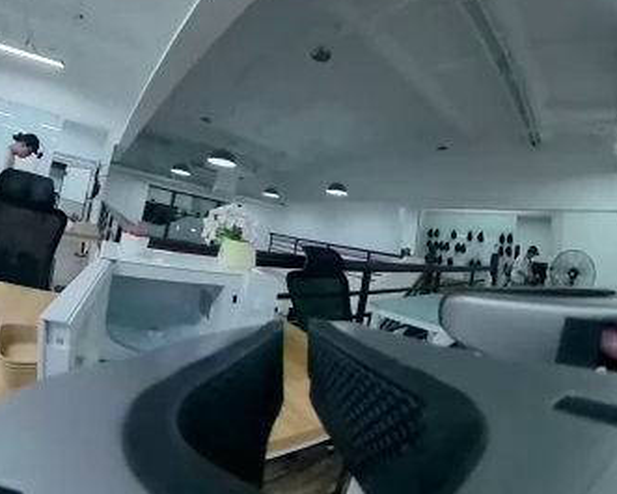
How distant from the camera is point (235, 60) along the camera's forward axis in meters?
2.74

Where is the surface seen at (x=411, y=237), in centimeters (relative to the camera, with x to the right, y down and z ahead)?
(183.8, -12.8, 496.7)

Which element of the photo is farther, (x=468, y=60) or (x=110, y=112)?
(x=110, y=112)

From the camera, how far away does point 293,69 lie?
2889 millimetres

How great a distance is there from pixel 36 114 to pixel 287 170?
4.60 metres

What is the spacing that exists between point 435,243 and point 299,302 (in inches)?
171.01

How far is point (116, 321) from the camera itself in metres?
0.70

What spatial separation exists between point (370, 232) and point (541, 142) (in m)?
3.58

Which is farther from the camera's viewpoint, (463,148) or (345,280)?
(463,148)

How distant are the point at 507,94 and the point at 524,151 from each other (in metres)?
1.84

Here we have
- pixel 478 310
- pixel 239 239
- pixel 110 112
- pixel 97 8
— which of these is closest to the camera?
pixel 478 310

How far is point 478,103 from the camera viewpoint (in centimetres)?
320.2

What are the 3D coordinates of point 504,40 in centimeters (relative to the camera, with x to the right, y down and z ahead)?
(202.4, -193.2, 200.9)

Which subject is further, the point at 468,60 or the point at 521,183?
the point at 521,183

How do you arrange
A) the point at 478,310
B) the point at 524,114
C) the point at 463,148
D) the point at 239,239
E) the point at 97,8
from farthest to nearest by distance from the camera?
the point at 463,148
the point at 524,114
the point at 97,8
the point at 239,239
the point at 478,310

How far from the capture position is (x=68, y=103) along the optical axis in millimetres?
3296

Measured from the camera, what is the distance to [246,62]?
277.1cm

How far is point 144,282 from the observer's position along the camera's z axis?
78.4cm

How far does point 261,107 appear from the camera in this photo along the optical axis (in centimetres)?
374.5

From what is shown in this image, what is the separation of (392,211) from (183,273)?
4.86 metres

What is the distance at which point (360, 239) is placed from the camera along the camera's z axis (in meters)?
5.21

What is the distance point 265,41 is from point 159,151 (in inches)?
124.26

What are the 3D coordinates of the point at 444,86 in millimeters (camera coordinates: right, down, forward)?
(1748, -1916, 2951)
